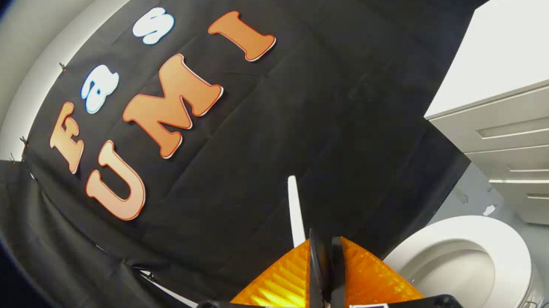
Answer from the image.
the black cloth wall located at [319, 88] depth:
953 millimetres
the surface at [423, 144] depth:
983 millimetres
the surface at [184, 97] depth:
925 millimetres
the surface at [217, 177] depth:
928 millimetres
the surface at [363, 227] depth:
981 millimetres
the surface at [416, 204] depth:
1000 millimetres
